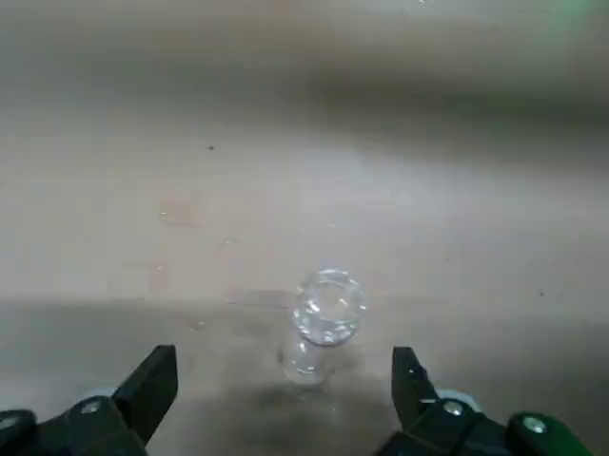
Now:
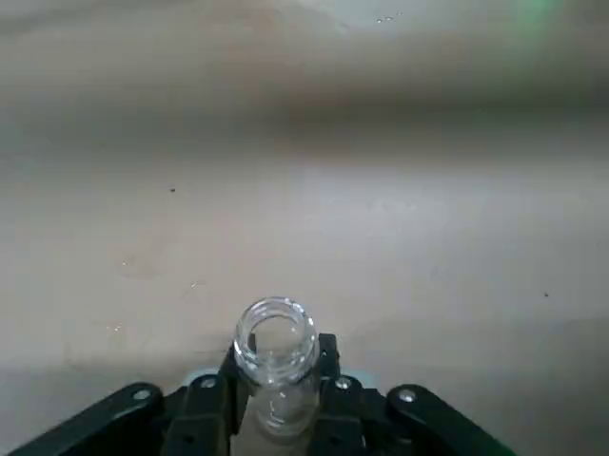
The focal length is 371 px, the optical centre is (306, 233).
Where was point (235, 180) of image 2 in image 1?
[271, 148]
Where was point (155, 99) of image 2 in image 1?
[195, 53]
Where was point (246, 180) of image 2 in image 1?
[282, 149]
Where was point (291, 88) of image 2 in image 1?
[329, 63]
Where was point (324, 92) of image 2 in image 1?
[361, 72]
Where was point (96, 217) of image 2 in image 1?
[137, 165]
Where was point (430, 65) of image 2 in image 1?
[465, 59]
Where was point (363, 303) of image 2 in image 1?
[382, 280]
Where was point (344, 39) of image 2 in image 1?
[384, 18]
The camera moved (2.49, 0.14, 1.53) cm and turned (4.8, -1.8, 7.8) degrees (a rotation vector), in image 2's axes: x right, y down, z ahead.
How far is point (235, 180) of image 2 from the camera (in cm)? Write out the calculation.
Same point in image 1: (271, 148)
Lens distortion: small
Corrected for the turn = (271, 148) rotated by (-4.8, 1.8, -7.8) degrees = (274, 185)
Parallax in x = 274 - 235 = 39 px
Pixels from centre = 274 - 306 = -32 px
Depth = (focal length * move right - pixels from centre * move ahead) / parallax = (371 * 2.49 - (-32) * 1.53) / 39 = (923.79 - (-48.96)) / 39 = 972.75 / 39 = 24.9 cm
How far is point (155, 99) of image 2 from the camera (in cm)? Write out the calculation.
Same point in image 1: (195, 53)
Lens distortion: small
Corrected for the turn = (195, 53) rotated by (-4.8, 1.8, -7.8) degrees = (191, 106)
Parallax in x = 191 - 155 = 36 px
Pixels from centre = 191 - 306 = -115 px
Depth = (focal length * move right - pixels from centre * move ahead) / parallax = (371 * 2.49 - (-115) * 1.53) / 36 = (923.79 - (-175.95)) / 36 = 1099.74 / 36 = 30.5 cm
